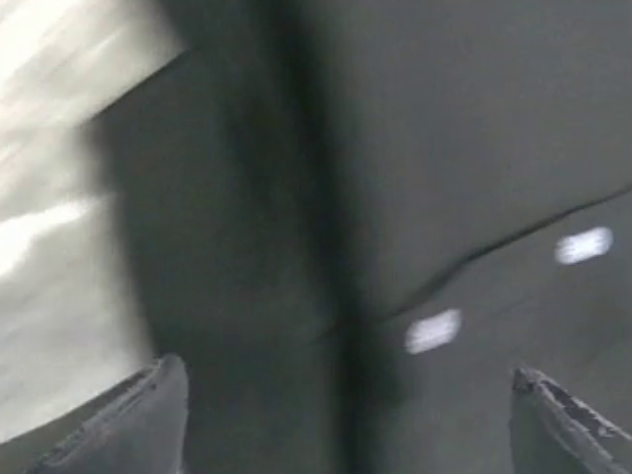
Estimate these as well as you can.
Operator: Who's farther from the camera here, the spot at pixel (x=625, y=118) or the spot at pixel (x=22, y=75)?
Robot: The spot at pixel (x=625, y=118) is more distant.
Operator: Find the distance between the spot at pixel (x=286, y=292) and the camera.
Robot: 26.0 centimeters or so.
Operator: Is the spot at pixel (x=576, y=55) less than 40 centimeters out from the lens? (Y/N)
Robot: Y
Operator: From the camera, how far is the spot at pixel (x=541, y=331)?
Robot: Somewhere near 29.7 centimeters.
Operator: Please tell me the depth of the spot at pixel (x=396, y=159) as seen from the camera.
Robot: Roughly 25.0 centimeters from the viewpoint.
Operator: How far away from the viewer does the spot at pixel (x=317, y=298) sit?
Robot: The depth is 26.3 centimeters.
Operator: How far apart, point to point, are the spot at pixel (x=541, y=331) and the spot at pixel (x=625, y=118)?
Robot: My estimate is 10.0 centimeters.
